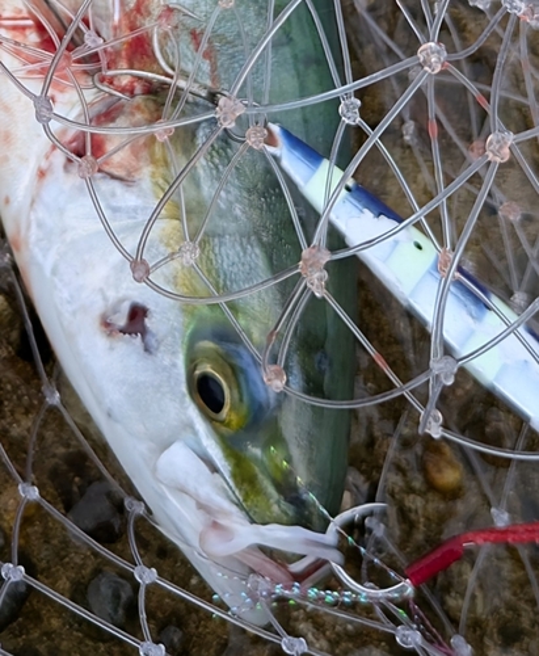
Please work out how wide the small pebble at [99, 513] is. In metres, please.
0.015m
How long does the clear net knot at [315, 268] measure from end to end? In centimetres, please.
1.1cm
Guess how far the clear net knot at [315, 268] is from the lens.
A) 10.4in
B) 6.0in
A)
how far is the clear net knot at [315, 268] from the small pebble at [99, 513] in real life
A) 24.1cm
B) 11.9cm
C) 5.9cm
B)
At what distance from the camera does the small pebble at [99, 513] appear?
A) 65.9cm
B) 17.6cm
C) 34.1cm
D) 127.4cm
C)
